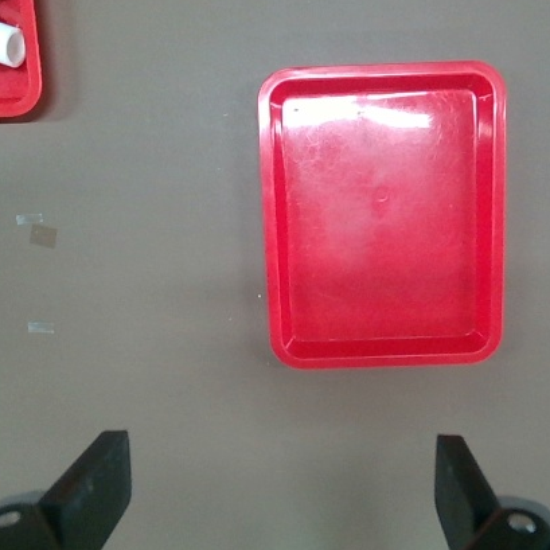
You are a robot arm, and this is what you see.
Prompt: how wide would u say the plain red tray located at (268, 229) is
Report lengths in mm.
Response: Approximately 266 mm.

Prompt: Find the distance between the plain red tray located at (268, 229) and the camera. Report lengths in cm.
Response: 57.4 cm or so.

